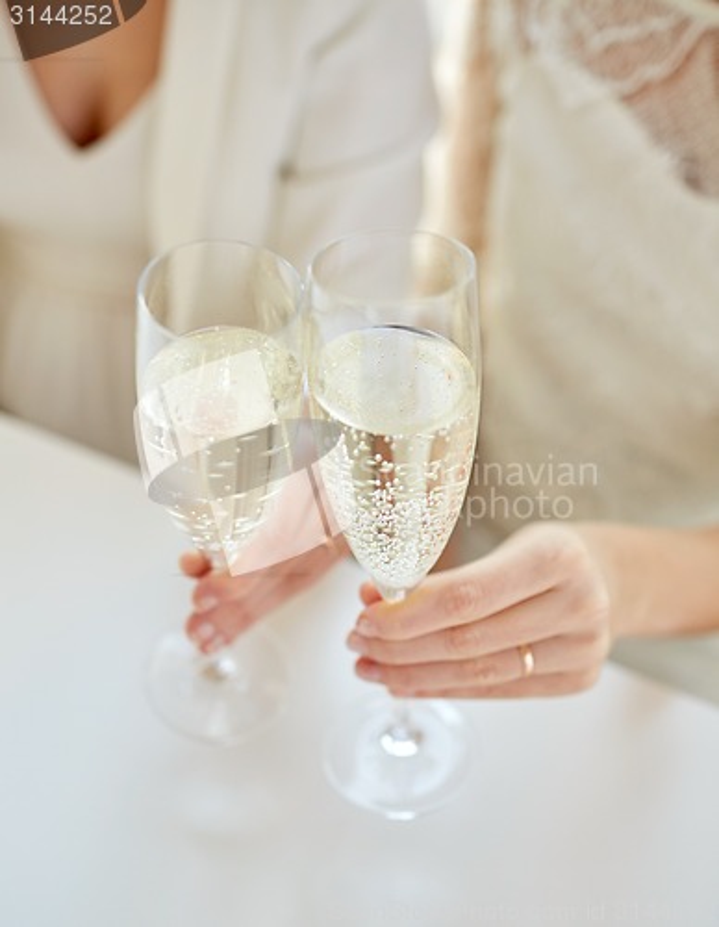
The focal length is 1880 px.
Say the depth of the glass base at pixel 397,757. Report lengths in centimetres. Answer: About 75.7 cm
I want to know how far the glass stem at pixel 401,716 is from the camera. Report lengths in centimetres. Answer: About 76.7 cm
How far away does the glass rim at pixel 395,236 sit from the point where this was shot (centimetres)? Answer: About 64.2 cm
Which is closer to the camera if you compare the champagne flute at pixel 397,471 and the point at 106,659? Answer: The champagne flute at pixel 397,471
Tell which is farther away: the point at 688,395 or the point at 408,668. Answer: The point at 688,395
Work out how far the point at 477,616 is from the camera's viewpoint. Report lengths in centimetres. Answer: About 69.8 cm
Length of the straight line joining the glass stem at pixel 401,716 and the champagne flute at pixel 397,471 (centimetres)? Answer: About 18.3 cm
